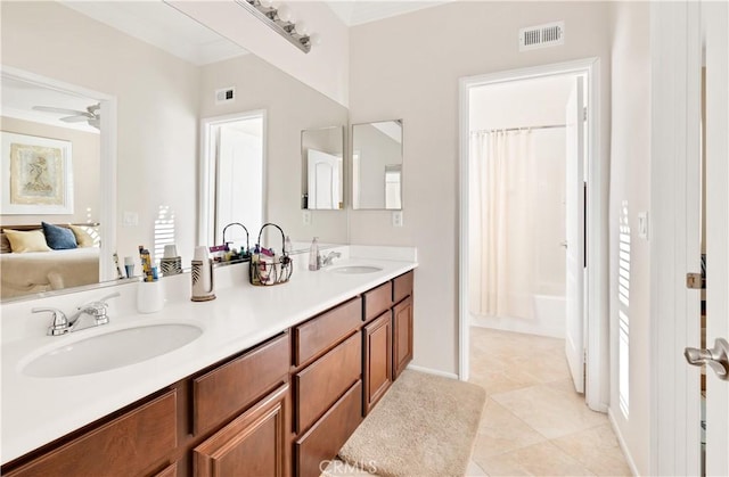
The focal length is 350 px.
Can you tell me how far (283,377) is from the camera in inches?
46.4

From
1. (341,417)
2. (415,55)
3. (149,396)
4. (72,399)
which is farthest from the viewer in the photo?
(415,55)

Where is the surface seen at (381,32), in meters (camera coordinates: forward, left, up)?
(2.62, -0.12, 1.55)

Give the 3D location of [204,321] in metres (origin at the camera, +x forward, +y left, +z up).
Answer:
(1.10, 0.50, -0.26)

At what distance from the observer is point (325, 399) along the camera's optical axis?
1.45 meters

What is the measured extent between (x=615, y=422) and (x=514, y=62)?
2.19 metres

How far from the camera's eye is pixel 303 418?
1295 mm

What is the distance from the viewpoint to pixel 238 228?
1744mm

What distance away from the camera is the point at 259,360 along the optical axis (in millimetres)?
1055

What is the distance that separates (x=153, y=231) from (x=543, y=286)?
140 inches

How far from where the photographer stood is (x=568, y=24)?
2.11 meters

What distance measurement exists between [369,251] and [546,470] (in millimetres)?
1655

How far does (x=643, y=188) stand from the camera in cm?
142

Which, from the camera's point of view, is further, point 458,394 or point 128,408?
point 458,394

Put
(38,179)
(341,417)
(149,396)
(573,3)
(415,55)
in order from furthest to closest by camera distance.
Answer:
(415,55)
(573,3)
(341,417)
(38,179)
(149,396)

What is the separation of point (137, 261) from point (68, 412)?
0.79m

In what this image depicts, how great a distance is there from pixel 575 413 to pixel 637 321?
871mm

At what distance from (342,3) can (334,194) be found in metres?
1.38

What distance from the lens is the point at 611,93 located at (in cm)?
200

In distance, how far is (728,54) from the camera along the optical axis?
662 millimetres

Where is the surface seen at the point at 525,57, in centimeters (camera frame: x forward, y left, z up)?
(223, -103, 115)

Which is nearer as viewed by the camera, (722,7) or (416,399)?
(722,7)

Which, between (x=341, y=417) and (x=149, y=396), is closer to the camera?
(x=149, y=396)
